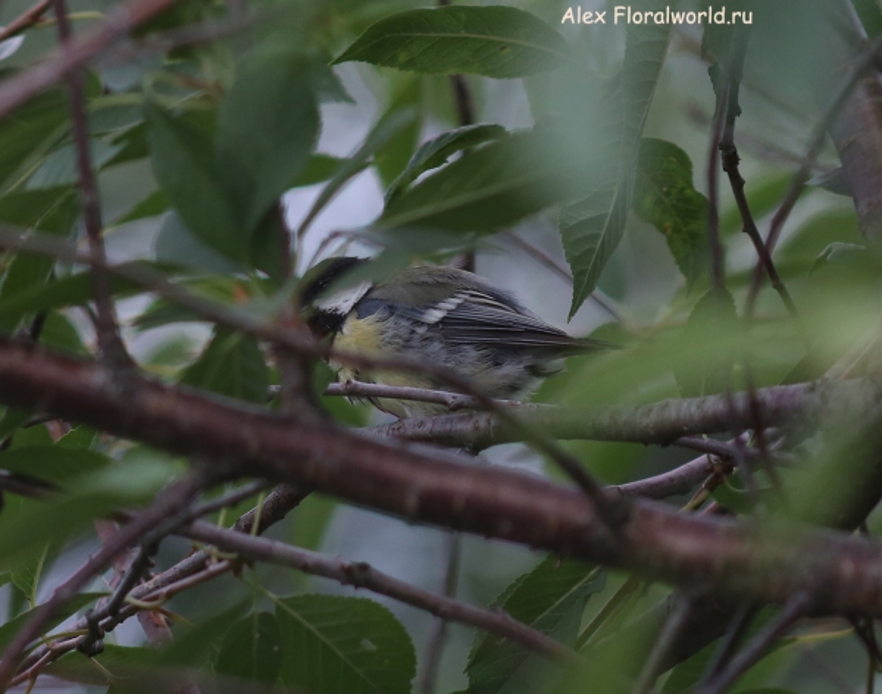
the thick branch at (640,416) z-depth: 51.2 centimetres
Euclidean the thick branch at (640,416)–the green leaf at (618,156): 11.3 centimetres
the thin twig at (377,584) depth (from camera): 48.7 centimetres
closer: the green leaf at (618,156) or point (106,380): Point (106,380)
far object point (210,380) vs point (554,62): Point (554,62)
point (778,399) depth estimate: 49.1 centimetres
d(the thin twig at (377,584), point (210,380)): 9.1 centimetres
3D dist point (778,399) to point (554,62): 19.7 centimetres
